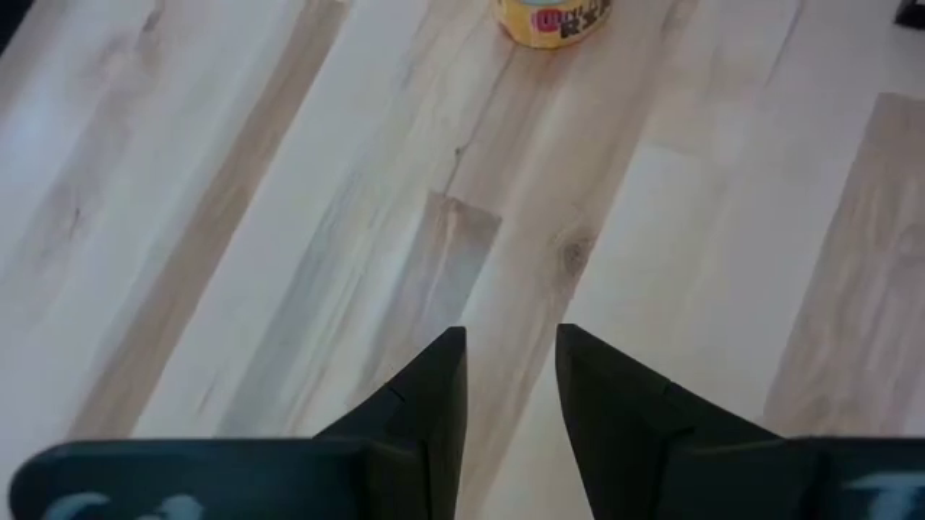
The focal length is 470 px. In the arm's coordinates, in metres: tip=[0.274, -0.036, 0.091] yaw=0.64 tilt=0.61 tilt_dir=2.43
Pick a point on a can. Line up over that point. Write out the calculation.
Can: pixel (547, 23)
Going straight down, the gripper lands at: (526, 362)
Gap right in the image ~ 0.016 m
Gap up in the image ~ 0.156 m
Image right, in the arm's axes = (cos(yaw), sin(yaw)) = (cos(0.64), sin(0.64)) = (0.802, 0.597)
Image up, in the arm's axes = (-sin(yaw), cos(yaw)) = (-0.597, 0.802)
Move = gap right * image right + gap up * image up = 0.016 * (0.802, 0.597) + 0.156 * (-0.597, 0.802) = (-0.080, 0.135) m
New position = tip + move = (0.274, -0.036) + (-0.080, 0.135) = (0.194, 0.099) m
Length of the move = sqrt((-0.080)**2 + 0.135**2) = 0.157 m
Lined up before moving (within 0.02 m)? 0.157 >= 0.02, so no
